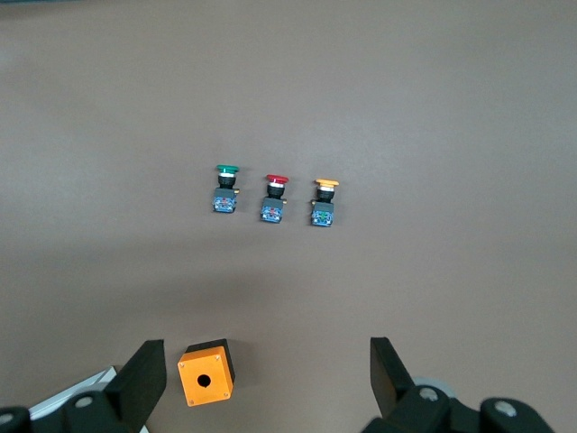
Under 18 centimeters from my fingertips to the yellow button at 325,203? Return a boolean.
false
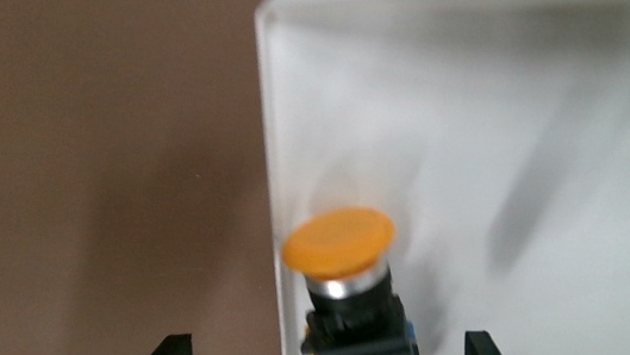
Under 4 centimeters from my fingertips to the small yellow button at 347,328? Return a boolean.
false
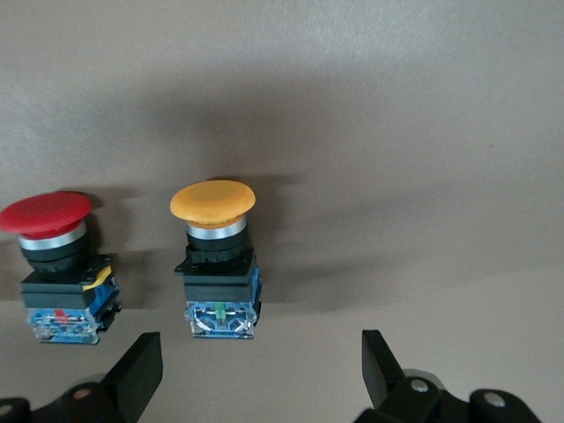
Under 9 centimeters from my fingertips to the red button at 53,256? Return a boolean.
false
